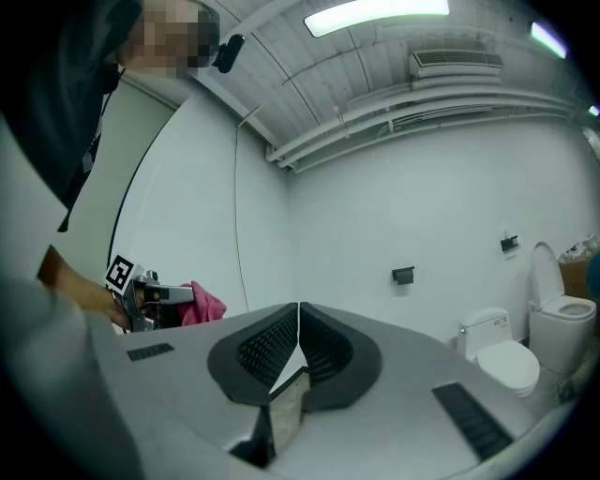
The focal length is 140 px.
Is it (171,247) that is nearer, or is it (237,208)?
(171,247)

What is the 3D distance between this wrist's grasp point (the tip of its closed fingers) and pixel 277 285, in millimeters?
1341

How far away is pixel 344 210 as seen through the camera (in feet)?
4.803

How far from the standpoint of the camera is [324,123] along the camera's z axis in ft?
3.910

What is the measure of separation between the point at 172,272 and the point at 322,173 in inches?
70.86

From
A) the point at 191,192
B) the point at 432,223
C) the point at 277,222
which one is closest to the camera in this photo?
the point at 191,192

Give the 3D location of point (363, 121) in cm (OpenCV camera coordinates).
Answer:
(65.1, -121.3, 115.1)

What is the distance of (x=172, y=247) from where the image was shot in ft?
2.123

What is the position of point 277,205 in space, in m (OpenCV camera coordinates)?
(-0.280, -0.389, 1.658)

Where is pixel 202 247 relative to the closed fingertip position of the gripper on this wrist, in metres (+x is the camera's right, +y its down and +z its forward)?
(-0.634, 0.004, 0.709)

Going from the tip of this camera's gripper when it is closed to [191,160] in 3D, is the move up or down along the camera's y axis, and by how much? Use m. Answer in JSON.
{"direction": "up", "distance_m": 0.624}

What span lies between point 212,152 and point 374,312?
1.997 m

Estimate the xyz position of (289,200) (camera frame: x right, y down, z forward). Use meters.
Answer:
(-0.156, -0.530, 1.924)

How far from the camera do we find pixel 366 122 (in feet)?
3.734

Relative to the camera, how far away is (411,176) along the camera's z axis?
113.5 cm

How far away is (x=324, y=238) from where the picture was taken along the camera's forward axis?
60.06 inches

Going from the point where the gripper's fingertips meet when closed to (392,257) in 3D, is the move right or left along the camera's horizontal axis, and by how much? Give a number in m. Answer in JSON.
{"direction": "right", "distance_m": 0.828}

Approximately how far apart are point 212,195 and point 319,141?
1.248 m

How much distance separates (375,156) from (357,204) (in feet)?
2.121

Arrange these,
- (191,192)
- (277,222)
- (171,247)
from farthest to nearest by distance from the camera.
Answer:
(277,222) → (191,192) → (171,247)

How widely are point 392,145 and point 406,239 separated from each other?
109.2cm

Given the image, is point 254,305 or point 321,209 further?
point 321,209

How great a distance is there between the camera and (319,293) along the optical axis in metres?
1.433

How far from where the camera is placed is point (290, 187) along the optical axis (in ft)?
6.438

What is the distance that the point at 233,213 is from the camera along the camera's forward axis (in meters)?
1.098

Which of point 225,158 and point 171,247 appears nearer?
point 171,247

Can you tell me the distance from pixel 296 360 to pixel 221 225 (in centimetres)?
155.9
